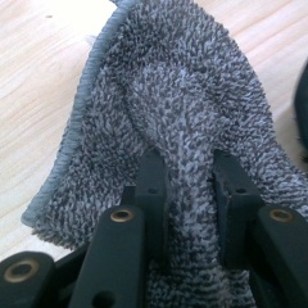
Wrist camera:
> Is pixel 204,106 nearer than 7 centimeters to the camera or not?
Nope
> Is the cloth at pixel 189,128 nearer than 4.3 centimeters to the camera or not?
Nope
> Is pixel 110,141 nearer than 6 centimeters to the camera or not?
Nope
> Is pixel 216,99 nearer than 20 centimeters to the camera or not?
Yep
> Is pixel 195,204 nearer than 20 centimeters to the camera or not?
Yep
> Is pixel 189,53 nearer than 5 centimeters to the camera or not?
Nope
